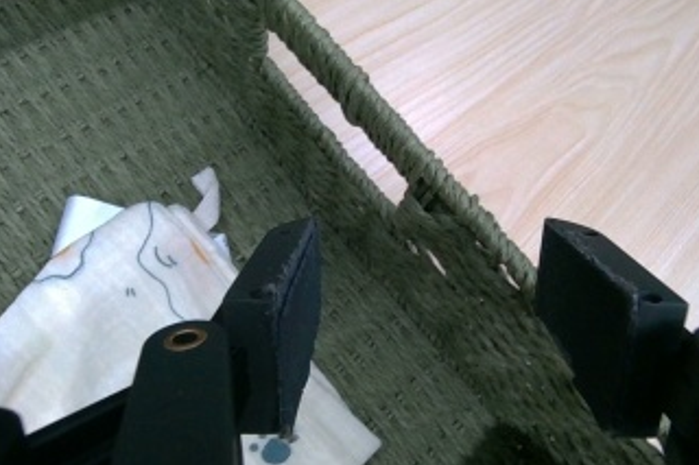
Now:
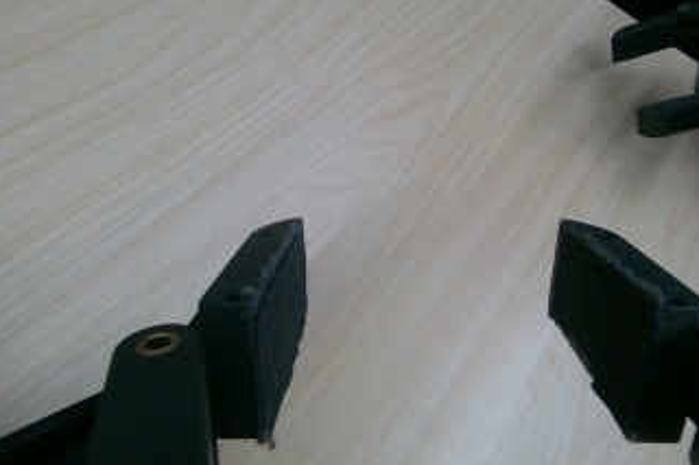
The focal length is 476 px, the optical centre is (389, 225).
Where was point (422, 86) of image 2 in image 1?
[650, 33]
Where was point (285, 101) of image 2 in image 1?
[546, 33]
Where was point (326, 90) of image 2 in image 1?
[576, 28]
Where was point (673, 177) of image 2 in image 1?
out of view
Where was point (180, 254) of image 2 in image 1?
[483, 139]
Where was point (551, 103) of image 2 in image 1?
out of view
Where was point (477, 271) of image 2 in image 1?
[693, 189]
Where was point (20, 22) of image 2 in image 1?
out of view
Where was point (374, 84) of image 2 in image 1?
[612, 27]
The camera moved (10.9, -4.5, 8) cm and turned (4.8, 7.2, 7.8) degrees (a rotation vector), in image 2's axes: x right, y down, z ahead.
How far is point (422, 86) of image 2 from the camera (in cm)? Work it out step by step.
Same point in image 1: (650, 33)
Lens distortion: small
Corrected for the turn = (650, 33) rotated by (-4.8, -7.2, -7.8) degrees = (548, 60)
Parallax in x = 548 − 422 = 126 px
Pixels from centre = 548 − 389 = 159 px
Depth = (focal length × move right − pixels from centre × move ahead) ÷ parallax = (476 × 10.9 − 159 × 8) ÷ 126 = (5188.4 − 1272) ÷ 126 = 3916.4 ÷ 126 = 31.1 cm
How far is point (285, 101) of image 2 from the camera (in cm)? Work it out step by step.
Same point in image 1: (546, 33)
Lens distortion: small
Corrected for the turn = (546, 33) rotated by (-4.8, -7.2, -7.8) degrees = (456, 68)
Parallax in x = 456 − 285 = 171 px
Pixels from centre = 456 − 389 = 67 px
Depth = (focal length × move right − pixels from centre × move ahead) ÷ parallax = (476 × 10.9 − 67 × 8) ÷ 171 = (5188.4 − 536) ÷ 171 = 4652.4 ÷ 171 = 27.2 cm
